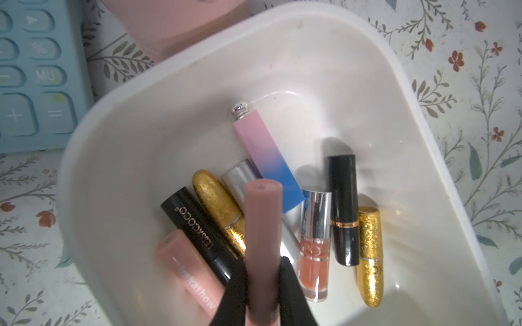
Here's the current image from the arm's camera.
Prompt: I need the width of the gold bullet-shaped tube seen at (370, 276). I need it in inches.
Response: 0.6 inches

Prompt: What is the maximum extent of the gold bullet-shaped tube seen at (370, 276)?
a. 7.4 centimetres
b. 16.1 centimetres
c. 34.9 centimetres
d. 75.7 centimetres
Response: a

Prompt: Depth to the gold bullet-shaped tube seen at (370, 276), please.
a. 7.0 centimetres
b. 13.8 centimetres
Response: b

